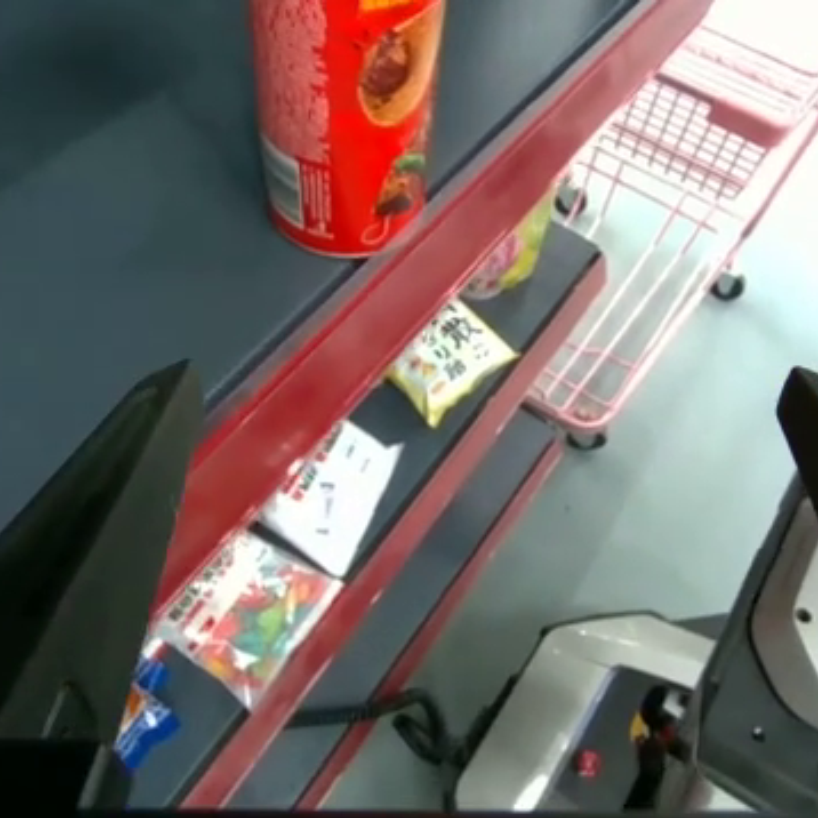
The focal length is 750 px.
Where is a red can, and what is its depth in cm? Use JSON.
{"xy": [346, 53], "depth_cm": 23.8}
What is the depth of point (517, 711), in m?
0.921
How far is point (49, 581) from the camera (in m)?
0.080
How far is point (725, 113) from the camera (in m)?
0.740
